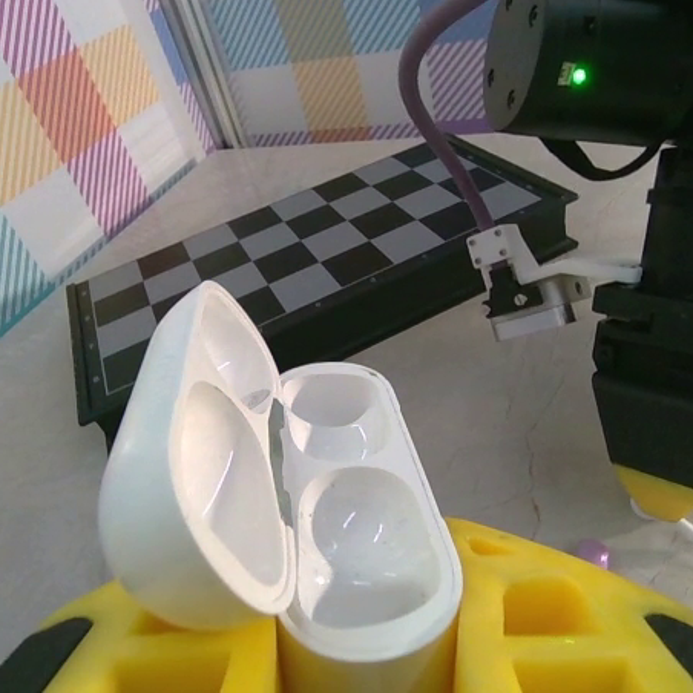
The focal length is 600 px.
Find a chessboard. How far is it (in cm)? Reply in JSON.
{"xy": [351, 259], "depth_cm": 42.1}
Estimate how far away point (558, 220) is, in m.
0.430
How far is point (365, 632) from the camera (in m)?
0.063
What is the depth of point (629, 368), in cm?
23.7
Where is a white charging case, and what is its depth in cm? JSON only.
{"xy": [264, 494], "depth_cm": 7.2}
